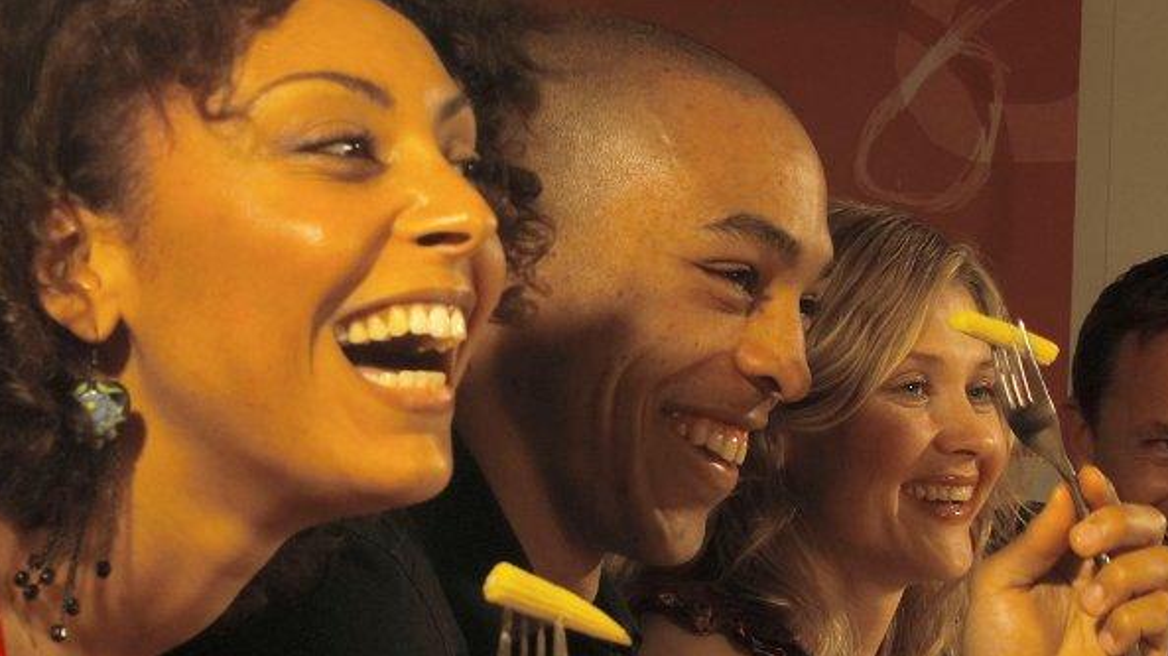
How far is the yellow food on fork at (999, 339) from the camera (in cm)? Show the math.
Edges: (952, 315), (1058, 355)
Actual size ≈ 8.8 cm
Size in the image = √((1058 - 952)² + (355 - 315)²) = 113 px
Focal length ≈ 2750 px
Depth = focal length · actual size / size in the image = 2750 · 8.8 / 113 = 214.2 cm
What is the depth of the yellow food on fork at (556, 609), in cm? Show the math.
Edges: (485, 578), (631, 643)
Actual size ≈ 9.9 cm
Size in the image = √((631 - 485)² + (643 - 578)²) = 160 px
Depth = focal length · actual size / size in the image = 2750 · 9.9 / 160 = 170.2 cm
